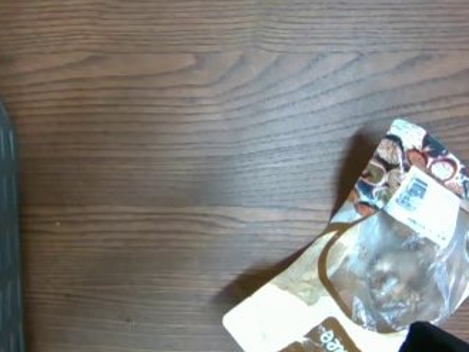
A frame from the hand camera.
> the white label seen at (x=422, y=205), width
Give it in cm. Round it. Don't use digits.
five centimetres
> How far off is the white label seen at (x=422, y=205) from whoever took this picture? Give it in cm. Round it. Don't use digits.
thirty-two centimetres
